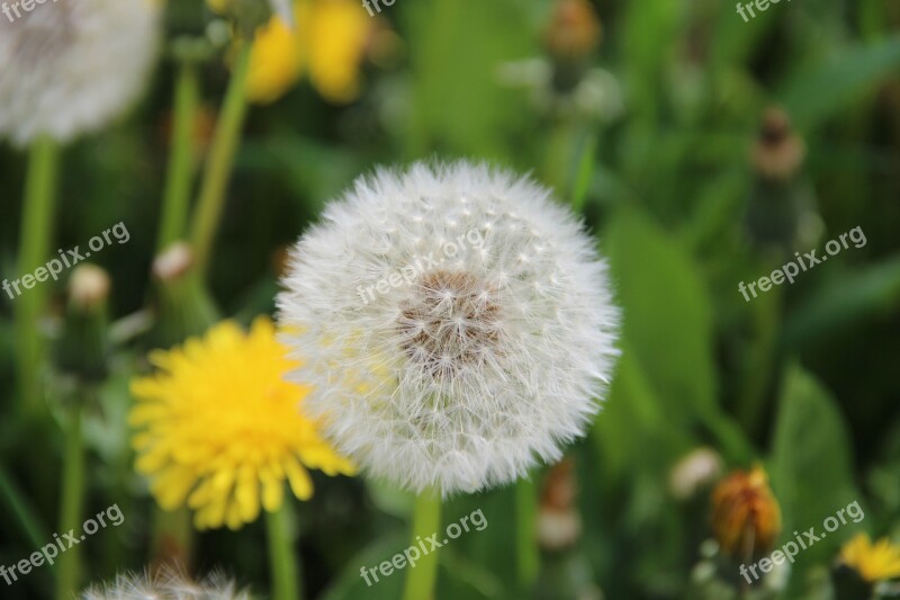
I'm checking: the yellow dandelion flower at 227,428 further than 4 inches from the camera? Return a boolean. true
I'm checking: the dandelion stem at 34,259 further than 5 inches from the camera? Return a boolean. true
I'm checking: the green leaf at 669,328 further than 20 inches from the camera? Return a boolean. false
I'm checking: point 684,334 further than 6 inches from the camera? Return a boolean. true
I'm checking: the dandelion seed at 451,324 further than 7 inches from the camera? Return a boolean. true
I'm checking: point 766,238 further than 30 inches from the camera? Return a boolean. false
